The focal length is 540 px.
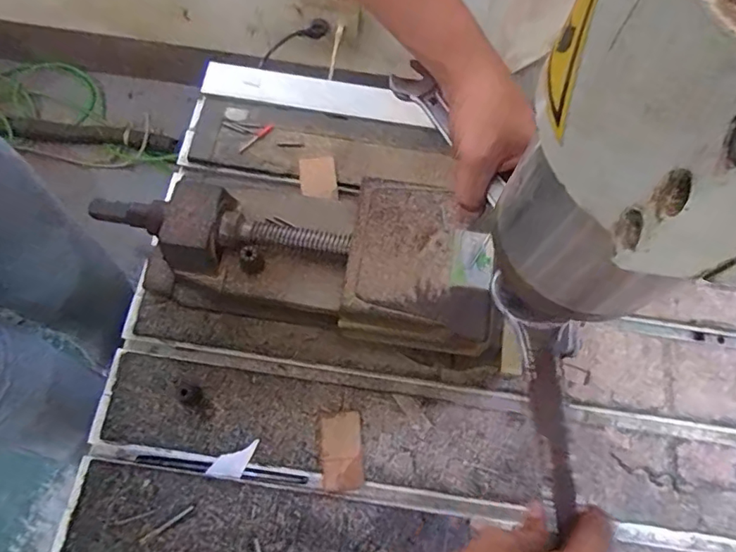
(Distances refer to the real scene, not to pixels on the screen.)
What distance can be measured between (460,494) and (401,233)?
247mm

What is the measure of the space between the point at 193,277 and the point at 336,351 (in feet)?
0.500

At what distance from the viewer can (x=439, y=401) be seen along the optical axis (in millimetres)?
520

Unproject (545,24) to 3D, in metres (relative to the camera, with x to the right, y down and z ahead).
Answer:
(0.192, -0.272, 0.583)

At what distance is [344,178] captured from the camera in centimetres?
60.0

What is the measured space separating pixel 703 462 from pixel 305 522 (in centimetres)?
37.7

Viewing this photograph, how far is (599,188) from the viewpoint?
0.179 m

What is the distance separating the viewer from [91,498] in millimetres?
476

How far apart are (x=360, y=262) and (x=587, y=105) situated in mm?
300

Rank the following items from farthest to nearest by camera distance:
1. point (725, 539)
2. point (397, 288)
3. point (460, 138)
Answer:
point (725, 539) > point (397, 288) > point (460, 138)

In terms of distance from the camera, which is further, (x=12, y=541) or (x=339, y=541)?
(x=12, y=541)

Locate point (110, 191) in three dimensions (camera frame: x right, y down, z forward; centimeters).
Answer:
(-70.3, -23.2, 147.0)

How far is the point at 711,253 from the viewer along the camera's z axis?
0.531 ft

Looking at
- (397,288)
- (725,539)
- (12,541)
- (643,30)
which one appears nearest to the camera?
(643,30)

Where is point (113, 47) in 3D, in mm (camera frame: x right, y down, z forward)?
(-713, -641, 1509)

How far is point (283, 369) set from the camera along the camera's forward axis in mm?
538

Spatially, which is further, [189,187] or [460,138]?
[189,187]

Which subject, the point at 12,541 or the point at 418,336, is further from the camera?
the point at 12,541

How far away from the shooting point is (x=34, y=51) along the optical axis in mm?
1514

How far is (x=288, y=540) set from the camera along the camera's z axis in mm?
473

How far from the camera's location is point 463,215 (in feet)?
1.554

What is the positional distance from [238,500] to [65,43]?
1529 millimetres

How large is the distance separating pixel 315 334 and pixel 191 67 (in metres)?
1.265
